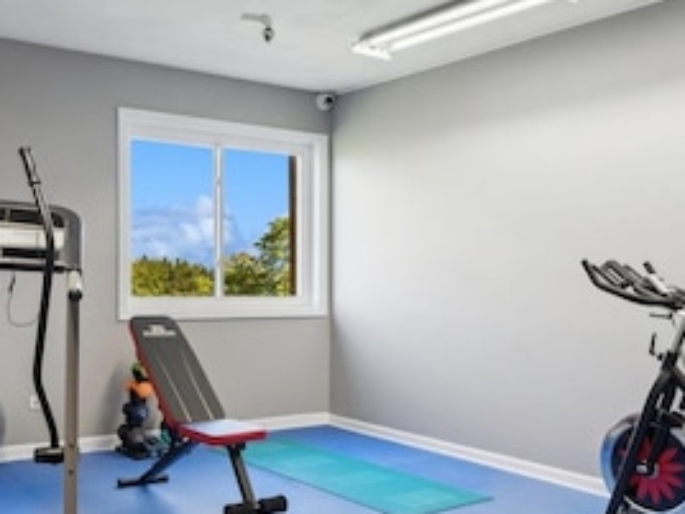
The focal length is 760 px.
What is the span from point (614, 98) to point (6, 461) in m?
4.65

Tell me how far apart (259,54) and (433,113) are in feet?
4.63

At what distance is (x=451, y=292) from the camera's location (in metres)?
5.82

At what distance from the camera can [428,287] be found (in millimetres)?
6012

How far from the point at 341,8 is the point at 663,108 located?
1.96 metres

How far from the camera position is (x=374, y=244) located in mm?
6546

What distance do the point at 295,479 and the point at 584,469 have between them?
1.82m

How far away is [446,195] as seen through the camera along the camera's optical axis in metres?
5.93

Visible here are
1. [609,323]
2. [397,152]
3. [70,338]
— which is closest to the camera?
[70,338]

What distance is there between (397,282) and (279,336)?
116 centimetres

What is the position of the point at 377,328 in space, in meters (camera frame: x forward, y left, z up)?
(6.47, -0.27, -0.62)

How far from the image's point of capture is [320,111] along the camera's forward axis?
23.1ft

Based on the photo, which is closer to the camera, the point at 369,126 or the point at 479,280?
the point at 479,280

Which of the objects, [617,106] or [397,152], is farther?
[397,152]

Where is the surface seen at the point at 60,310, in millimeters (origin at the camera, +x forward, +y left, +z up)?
(5403, 2098, -399)

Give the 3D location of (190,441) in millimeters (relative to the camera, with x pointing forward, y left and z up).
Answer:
(4050, 845, -1016)

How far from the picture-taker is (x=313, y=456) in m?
5.54

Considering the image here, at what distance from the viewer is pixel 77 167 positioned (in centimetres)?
558

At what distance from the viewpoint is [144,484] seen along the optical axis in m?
4.56

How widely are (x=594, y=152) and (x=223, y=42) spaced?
259 cm

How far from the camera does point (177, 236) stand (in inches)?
246

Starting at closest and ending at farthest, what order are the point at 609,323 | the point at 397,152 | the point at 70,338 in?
1. the point at 70,338
2. the point at 609,323
3. the point at 397,152

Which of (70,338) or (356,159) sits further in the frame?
(356,159)
